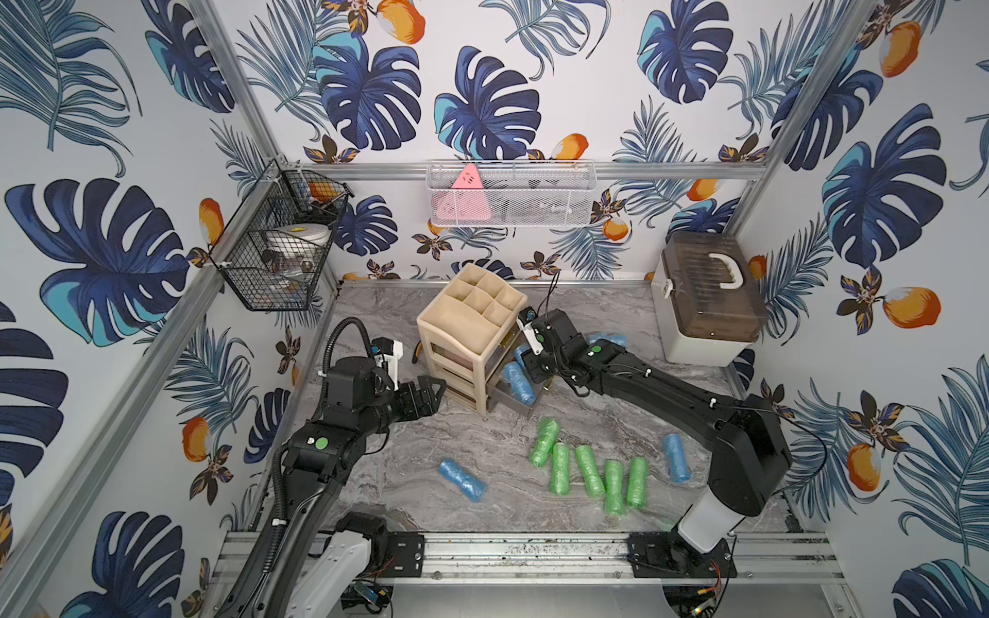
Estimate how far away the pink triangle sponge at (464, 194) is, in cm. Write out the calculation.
Physical size ~ 12.0 cm
Edge pixels: (464, 168), (464, 221)
Apparent size = 221 - 168 = 53 px
Focal length ~ 380 px
Depth = focal length * physical size / apparent size = 380 * 12.0 / 53 = 86.0 cm
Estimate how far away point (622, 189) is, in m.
1.025
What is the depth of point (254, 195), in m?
0.865
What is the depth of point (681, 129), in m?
0.895
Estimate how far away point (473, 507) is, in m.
0.822
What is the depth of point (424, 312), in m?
0.790
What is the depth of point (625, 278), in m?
1.279
